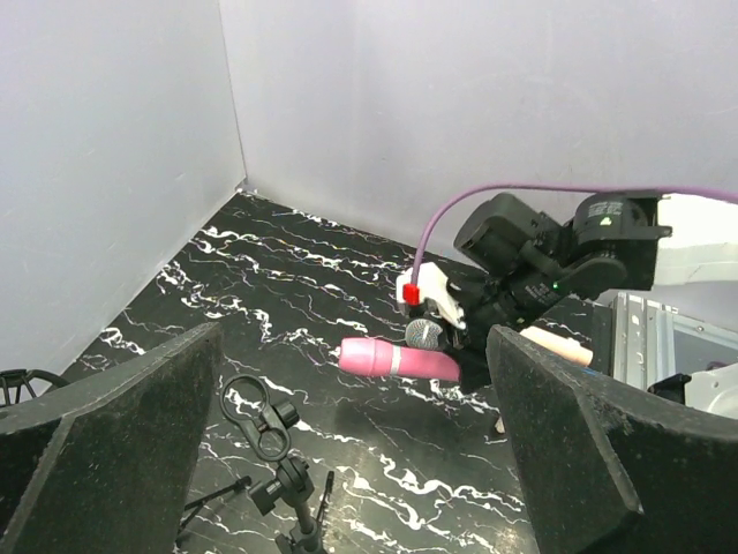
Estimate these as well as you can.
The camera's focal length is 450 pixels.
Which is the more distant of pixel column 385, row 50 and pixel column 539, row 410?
pixel column 385, row 50
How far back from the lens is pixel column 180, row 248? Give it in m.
0.809 meters
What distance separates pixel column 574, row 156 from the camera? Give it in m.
0.629 meters
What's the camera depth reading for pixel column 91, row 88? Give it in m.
0.555 meters
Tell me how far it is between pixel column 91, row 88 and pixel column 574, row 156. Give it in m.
0.642 meters
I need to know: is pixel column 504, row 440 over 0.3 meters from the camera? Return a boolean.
true
